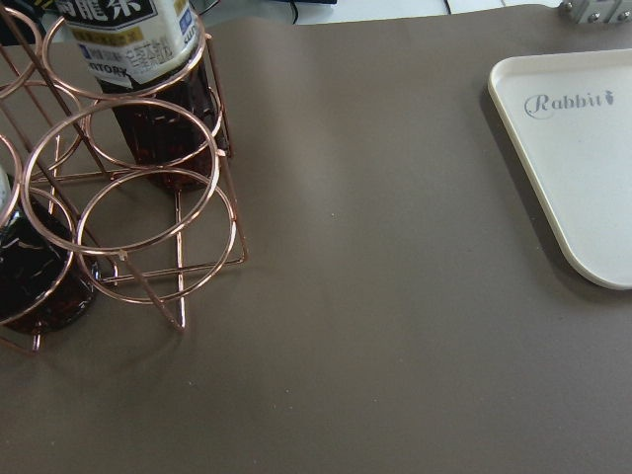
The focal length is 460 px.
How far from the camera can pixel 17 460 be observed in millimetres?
252

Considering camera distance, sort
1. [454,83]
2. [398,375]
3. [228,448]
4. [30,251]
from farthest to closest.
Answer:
[454,83] → [398,375] → [228,448] → [30,251]

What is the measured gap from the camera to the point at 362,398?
27.7 cm

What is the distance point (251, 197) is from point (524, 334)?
0.211 m

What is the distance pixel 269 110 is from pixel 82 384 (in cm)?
24.6

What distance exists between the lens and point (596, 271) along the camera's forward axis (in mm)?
322

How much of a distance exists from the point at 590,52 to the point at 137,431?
479 millimetres

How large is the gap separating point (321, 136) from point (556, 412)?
25.4 centimetres

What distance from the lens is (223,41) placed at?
422 mm

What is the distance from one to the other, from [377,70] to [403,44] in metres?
0.045

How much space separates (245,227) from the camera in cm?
33.0

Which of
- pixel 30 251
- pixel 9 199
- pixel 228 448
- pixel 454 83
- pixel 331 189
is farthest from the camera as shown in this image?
pixel 454 83

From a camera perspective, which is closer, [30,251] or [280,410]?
[30,251]

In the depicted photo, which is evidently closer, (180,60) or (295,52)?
(180,60)

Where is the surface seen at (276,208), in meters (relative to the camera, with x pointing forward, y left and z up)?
(0.339, 0.029, 0.023)

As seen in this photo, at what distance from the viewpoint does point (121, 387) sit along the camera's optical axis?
274 millimetres

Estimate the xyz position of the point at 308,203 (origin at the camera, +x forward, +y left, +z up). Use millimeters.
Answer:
(342, 6, 27)

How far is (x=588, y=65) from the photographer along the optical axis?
42.2 centimetres

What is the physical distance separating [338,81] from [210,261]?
0.655 ft

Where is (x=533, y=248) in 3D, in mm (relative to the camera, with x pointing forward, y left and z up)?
(332, -157, -6)

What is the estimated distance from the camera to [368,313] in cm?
30.3

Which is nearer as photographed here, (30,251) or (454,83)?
(30,251)

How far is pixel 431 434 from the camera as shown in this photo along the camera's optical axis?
10.60 inches
